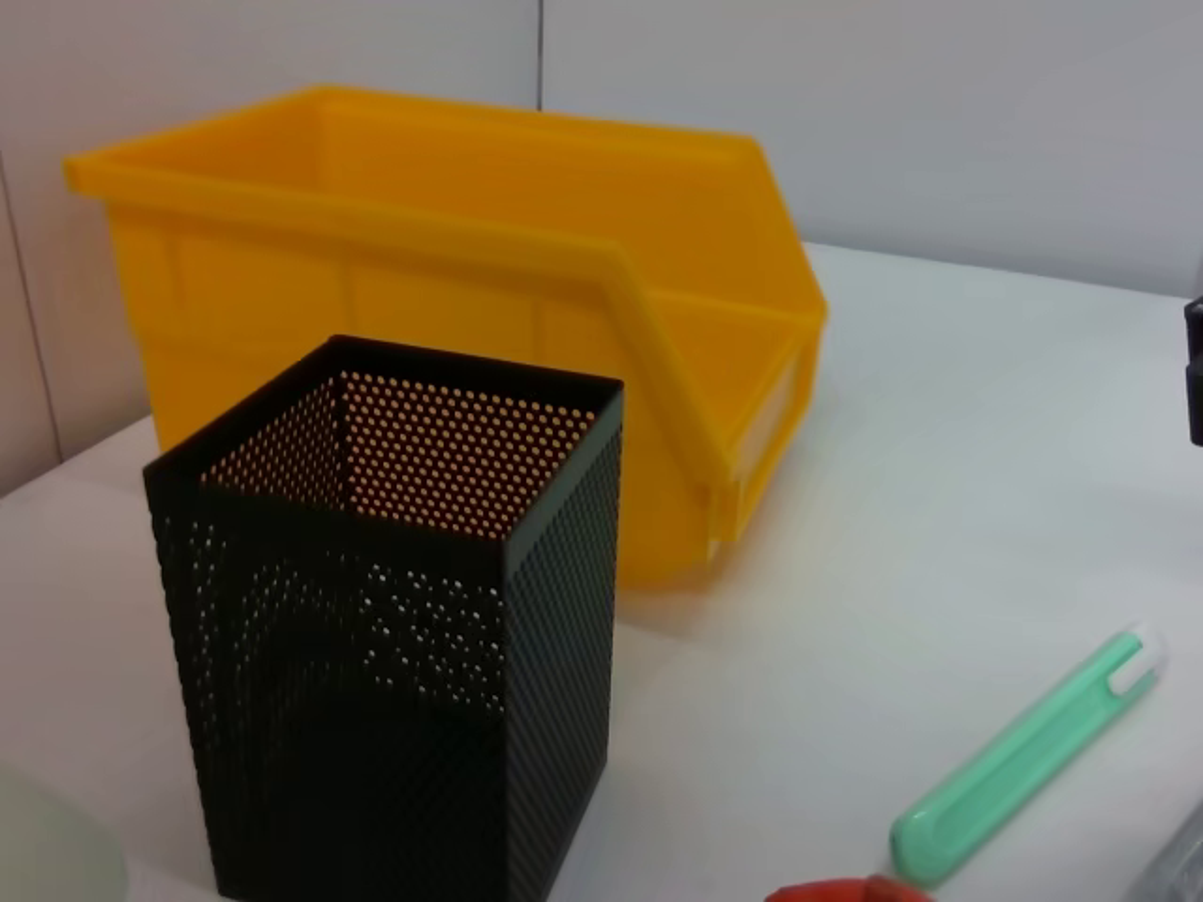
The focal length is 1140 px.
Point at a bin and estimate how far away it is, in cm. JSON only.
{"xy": [433, 271], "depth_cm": 31.8}
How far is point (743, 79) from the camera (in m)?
0.673
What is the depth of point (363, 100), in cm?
44.1
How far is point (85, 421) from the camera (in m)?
0.446
